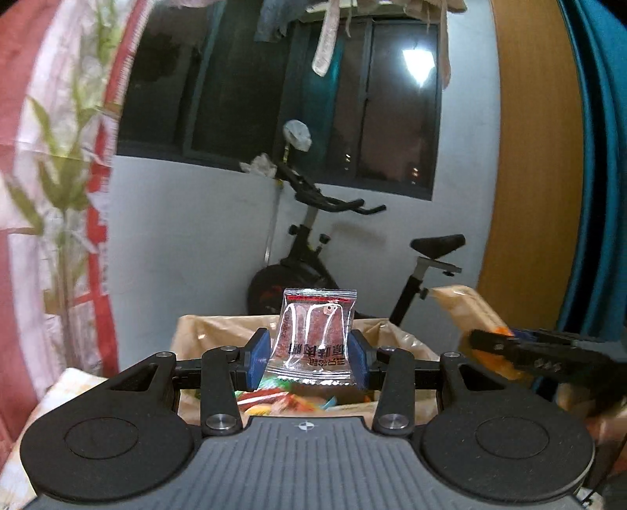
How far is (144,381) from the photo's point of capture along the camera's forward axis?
0.08 meters

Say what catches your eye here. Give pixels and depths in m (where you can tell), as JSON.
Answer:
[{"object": "dark window", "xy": [274, 90]}, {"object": "exercise bike", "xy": [314, 243], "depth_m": 1.437}, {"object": "plastic-lined cardboard box", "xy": [396, 337], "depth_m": 0.388}]

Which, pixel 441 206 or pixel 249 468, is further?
pixel 441 206

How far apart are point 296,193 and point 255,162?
1.726ft

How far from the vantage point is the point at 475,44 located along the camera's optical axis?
105.5 centimetres

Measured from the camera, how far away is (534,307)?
619 millimetres

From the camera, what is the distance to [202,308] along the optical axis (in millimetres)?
1403

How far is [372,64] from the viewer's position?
1.49 meters

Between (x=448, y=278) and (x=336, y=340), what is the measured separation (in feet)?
4.42

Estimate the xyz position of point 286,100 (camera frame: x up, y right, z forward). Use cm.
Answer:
(109.9, -12.7, 172.5)

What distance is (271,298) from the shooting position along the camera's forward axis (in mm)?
1518

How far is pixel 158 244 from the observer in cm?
111.4

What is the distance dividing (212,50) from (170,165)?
2.379ft

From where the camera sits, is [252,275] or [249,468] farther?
[252,275]

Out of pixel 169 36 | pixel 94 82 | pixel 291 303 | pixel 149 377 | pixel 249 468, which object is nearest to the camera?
pixel 249 468

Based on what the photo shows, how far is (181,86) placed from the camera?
1133mm

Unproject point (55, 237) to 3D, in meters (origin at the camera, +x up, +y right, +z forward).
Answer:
(0.058, -0.498, 0.428)

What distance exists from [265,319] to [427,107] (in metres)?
1.54
